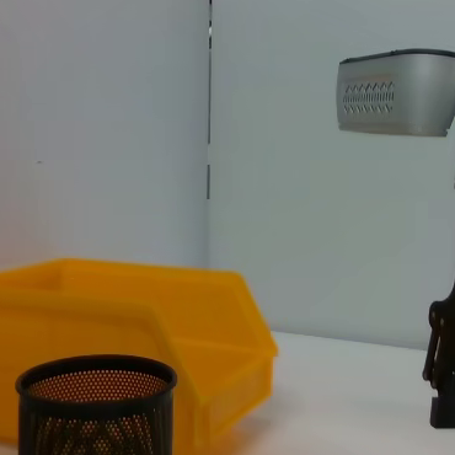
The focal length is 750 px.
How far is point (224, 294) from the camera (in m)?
0.612
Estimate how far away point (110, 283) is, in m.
0.656
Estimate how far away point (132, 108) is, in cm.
79.1
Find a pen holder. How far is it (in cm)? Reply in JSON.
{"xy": [96, 413], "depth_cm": 35.5}
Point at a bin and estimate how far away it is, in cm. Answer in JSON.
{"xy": [122, 332], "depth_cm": 50.8}
